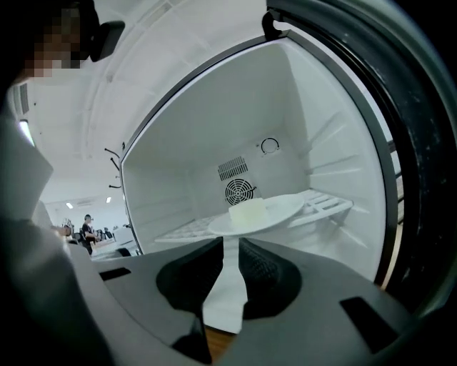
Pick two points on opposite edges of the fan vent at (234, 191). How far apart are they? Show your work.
Physical size ≈ 8.7 cm
Endpoints: (225, 195), (251, 185)
Size in pixels = √((251 - 225)² + (195 - 185)²) = 28 px
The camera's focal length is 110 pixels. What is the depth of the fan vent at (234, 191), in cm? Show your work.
Distance = focal length × physical size / size in pixels = 110 × 8.7 / 28 = 34.2 cm
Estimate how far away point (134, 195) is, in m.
0.213
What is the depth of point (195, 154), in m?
0.311
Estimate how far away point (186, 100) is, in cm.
15.0
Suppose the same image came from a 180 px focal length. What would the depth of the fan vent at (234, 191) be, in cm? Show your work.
Distance = focal length × physical size / size in pixels = 180 × 8.7 / 28 = 55.9 cm
